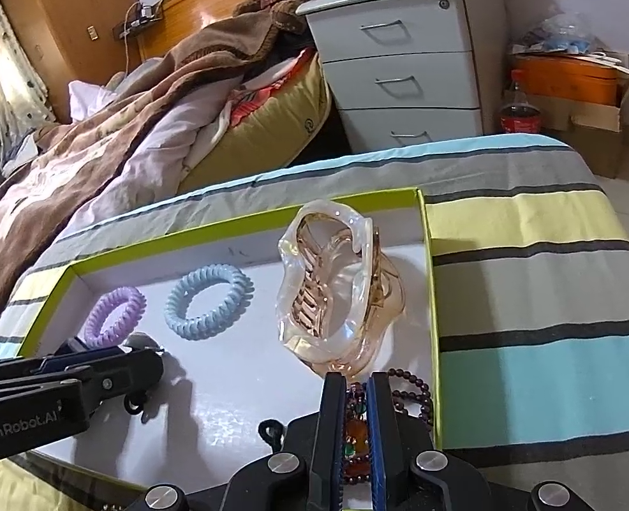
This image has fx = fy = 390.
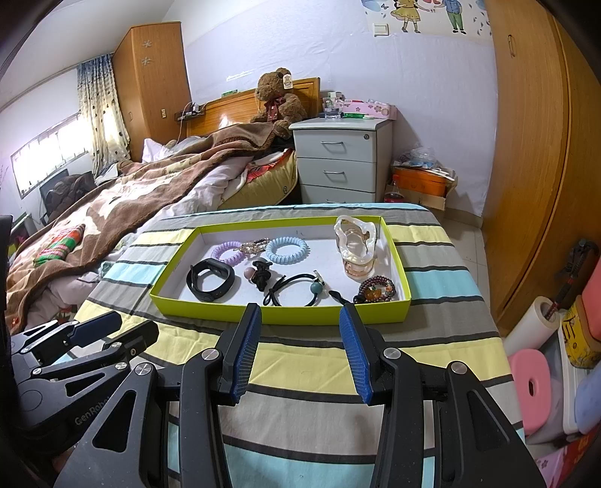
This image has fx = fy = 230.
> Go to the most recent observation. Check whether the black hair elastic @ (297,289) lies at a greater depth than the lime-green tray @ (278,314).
yes
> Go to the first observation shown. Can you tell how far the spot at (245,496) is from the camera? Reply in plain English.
I'd estimate 0.065 m.
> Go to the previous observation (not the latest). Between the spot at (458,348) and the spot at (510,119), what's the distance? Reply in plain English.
It comes to 0.882 m.
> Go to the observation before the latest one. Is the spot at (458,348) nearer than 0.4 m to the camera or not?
yes
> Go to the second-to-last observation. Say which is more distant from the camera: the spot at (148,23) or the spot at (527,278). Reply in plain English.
The spot at (148,23) is more distant.
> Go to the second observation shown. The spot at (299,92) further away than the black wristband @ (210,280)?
yes
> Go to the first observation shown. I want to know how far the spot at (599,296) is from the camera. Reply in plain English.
I'd say 0.144 m.
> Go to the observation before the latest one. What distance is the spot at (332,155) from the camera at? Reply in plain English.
Approximately 1.155 m.
